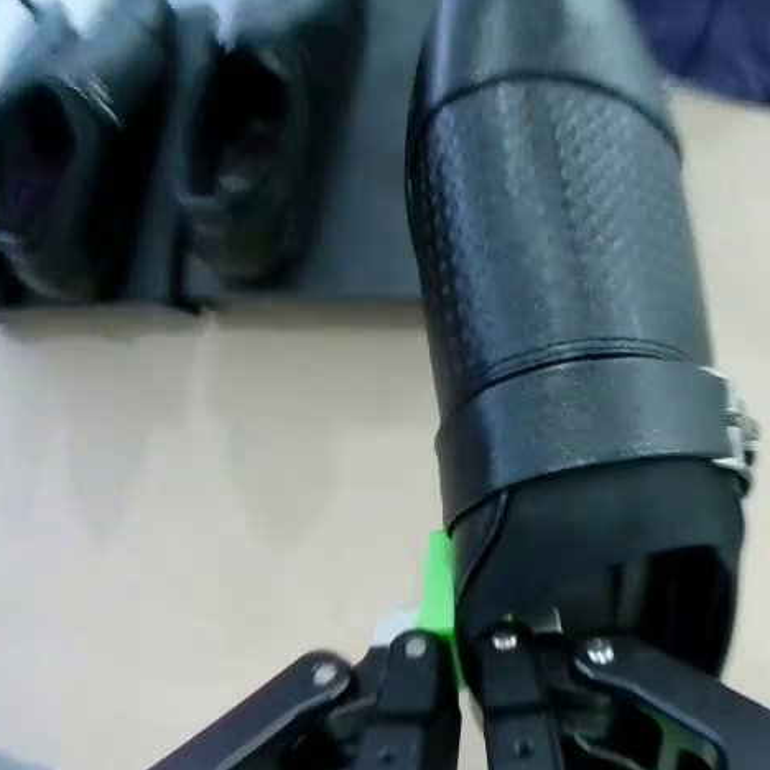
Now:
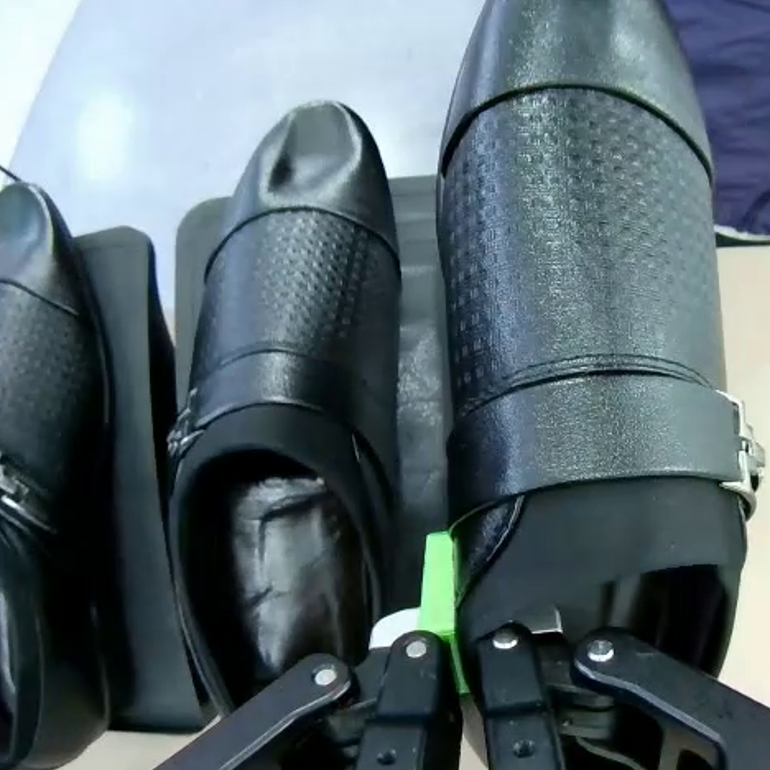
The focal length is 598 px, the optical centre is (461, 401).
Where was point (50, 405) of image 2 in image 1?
[136, 78]
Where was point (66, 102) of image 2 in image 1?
hidden
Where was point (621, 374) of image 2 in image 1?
moved
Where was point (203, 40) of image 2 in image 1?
out of view
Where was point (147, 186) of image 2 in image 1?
hidden
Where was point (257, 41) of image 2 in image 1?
out of view
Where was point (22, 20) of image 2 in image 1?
out of view
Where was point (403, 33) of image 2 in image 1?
out of view
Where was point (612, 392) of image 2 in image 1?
moved
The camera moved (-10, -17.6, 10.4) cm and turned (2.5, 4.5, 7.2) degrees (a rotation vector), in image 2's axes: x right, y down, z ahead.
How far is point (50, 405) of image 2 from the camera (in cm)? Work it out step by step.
Match in image 1: (136, 78)
Lens distortion: too large to triangulate
Depth by eye ≈ 20.7 cm
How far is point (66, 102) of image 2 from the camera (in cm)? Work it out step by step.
Match in image 1: hidden, so can't triangulate
Depth by eye ≈ 163.3 cm
